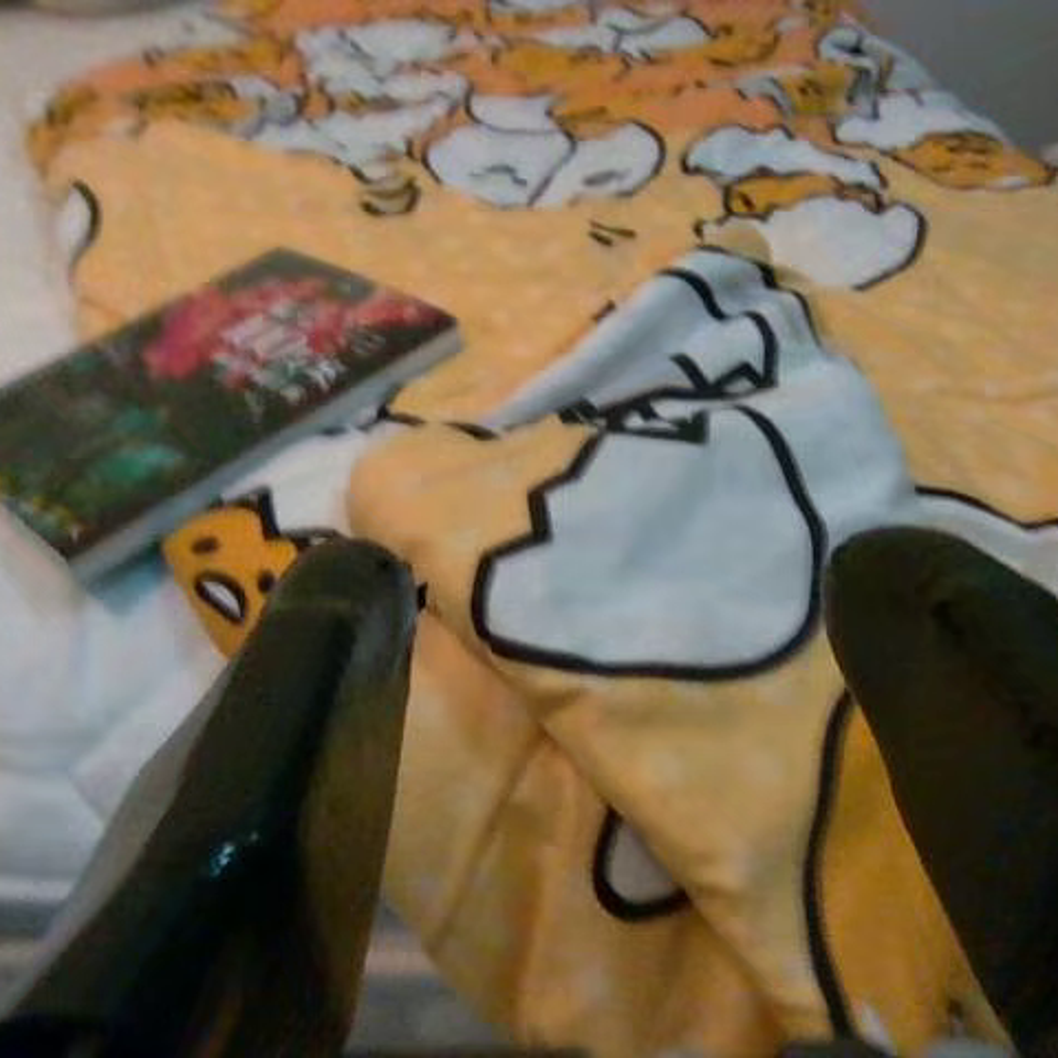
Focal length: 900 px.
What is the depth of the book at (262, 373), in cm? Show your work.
Actual size ≈ 19.6 cm
Endpoints: (3, 505), (412, 298)
Apparent size = √((412 - 3)² + (505 - 298)²) = 458 px
Depth = focal length · actual size / apparent size = 900 · 19.6 / 458 = 38.5 cm
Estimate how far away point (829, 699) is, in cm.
25.6
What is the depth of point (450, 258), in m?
0.477
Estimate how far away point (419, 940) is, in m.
0.272
